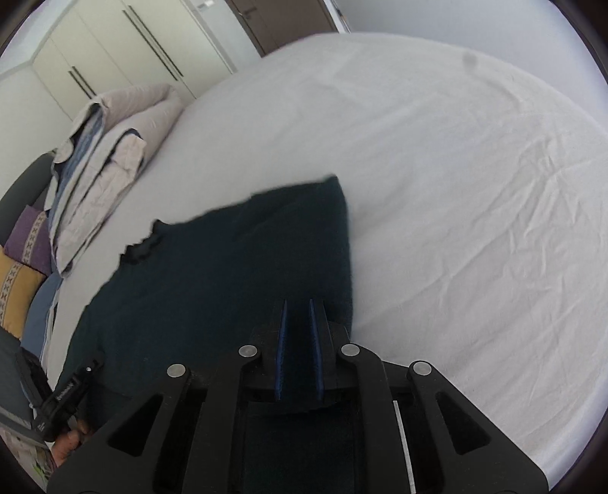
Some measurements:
### Distance of pixel [445, 131] from the lens?
[A] 0.096m [B] 0.576m [C] 0.317m [D] 0.174m
[D] 0.174m

### Check which of pixel [356, 127] and pixel [410, 407] is farther from the camera.
[A] pixel [410, 407] [B] pixel [356, 127]
[B] pixel [356, 127]

### Is pixel [417, 184] less than 0.1m out from the lens?
[A] No [B] Yes
[A] No

### Of pixel [173, 74] and pixel [129, 156], which is a longer way from the camera?
[A] pixel [129, 156] [B] pixel [173, 74]
[B] pixel [173, 74]

### Is the separation between pixel [432, 187] and the camera under 0.07m?
[A] No [B] Yes
[A] No

### Tell me how far it is between pixel [173, 74] and pixel [129, 156].
[A] 3.458m [B] 1.764m
[B] 1.764m

### For the log: distance between pixel [417, 184] and pixel [445, 131]?
[A] 0.043m [B] 0.081m
[B] 0.081m

### I want to know how far pixel [356, 127] is from pixel [432, 187].
[A] 0.126m [B] 0.254m [C] 0.511m [D] 1.027m
[A] 0.126m

